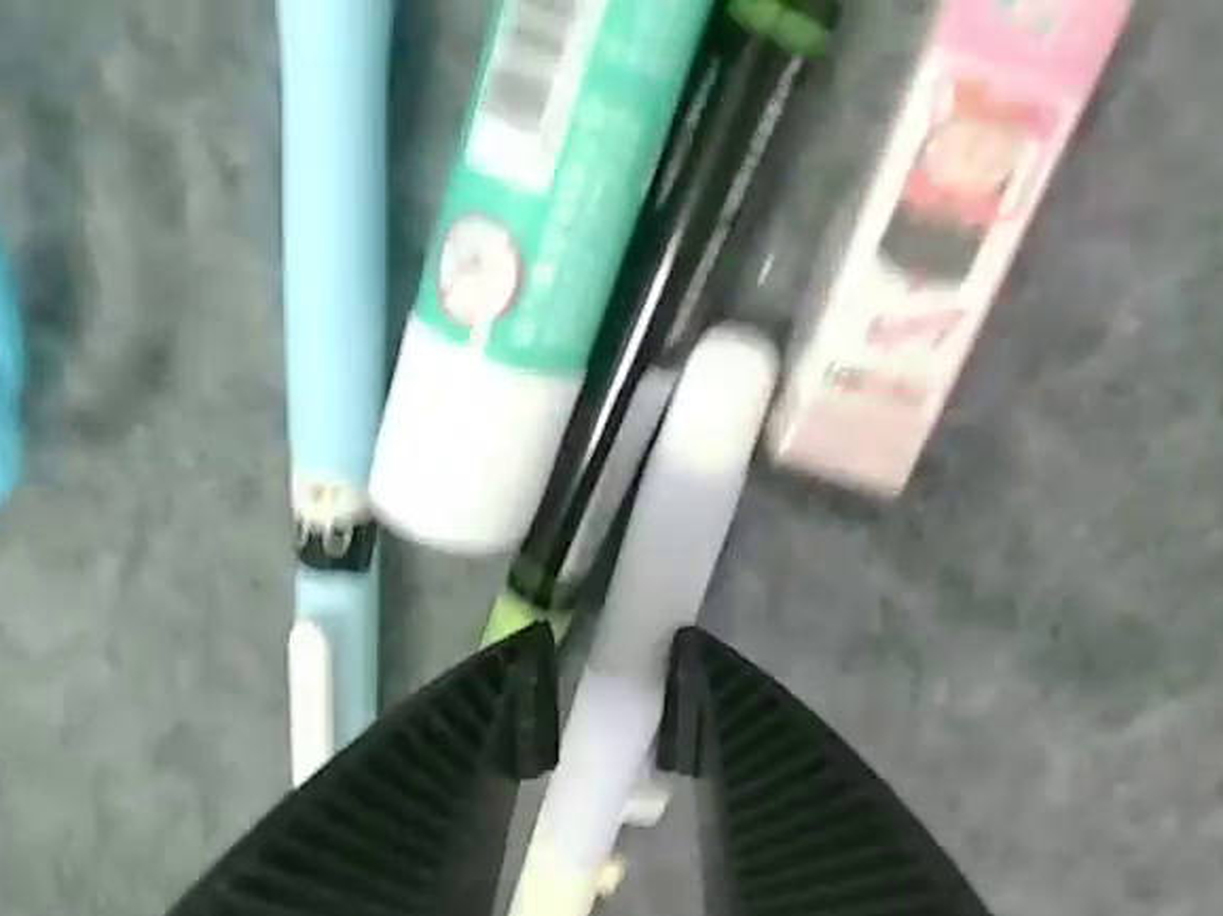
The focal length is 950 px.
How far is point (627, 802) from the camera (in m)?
0.135
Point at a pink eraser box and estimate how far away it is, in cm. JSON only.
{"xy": [1010, 68], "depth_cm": 8.9}
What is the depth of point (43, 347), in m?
0.116
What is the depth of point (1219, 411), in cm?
11.8
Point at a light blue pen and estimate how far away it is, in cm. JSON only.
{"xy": [333, 41], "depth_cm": 9.5}
